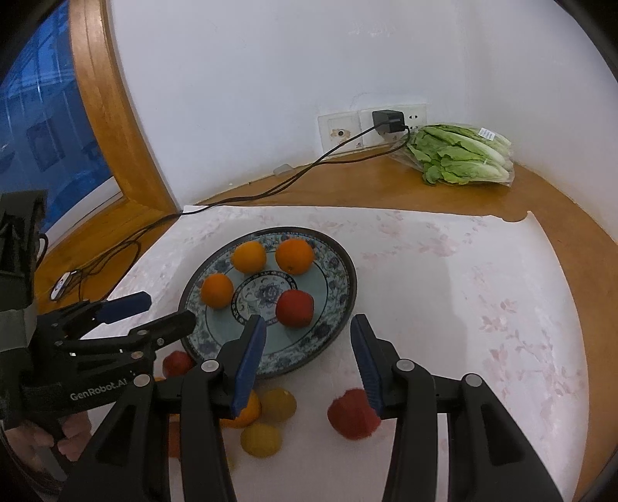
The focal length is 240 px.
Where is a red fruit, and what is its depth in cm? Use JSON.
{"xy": [294, 306], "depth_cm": 17.7}
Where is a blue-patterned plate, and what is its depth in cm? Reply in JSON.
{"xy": [329, 281], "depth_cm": 21.7}
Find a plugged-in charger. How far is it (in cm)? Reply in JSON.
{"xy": [387, 121], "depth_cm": 36.8}
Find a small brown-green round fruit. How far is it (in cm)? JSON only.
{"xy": [277, 403], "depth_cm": 13.4}
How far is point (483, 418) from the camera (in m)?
0.049
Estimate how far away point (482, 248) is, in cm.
20.7
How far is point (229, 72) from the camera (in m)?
0.311
